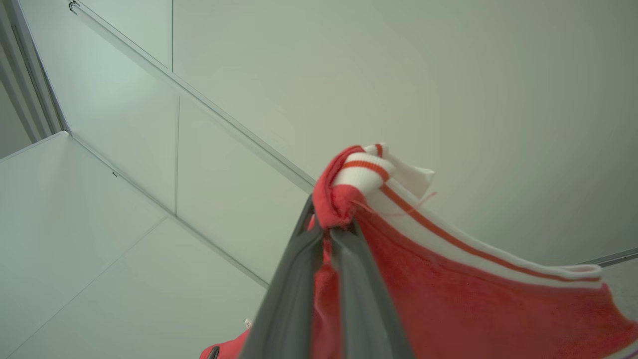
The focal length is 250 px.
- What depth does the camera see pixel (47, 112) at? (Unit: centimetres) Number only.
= 115
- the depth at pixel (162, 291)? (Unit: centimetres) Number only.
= 106
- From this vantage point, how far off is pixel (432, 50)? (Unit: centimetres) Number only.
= 39
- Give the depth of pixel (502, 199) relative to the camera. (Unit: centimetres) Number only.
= 48
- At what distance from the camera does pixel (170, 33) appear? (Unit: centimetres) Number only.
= 60
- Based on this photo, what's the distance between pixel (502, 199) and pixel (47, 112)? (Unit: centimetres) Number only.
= 188
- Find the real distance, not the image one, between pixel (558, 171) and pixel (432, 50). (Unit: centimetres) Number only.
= 30
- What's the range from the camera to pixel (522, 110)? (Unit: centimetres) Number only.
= 38
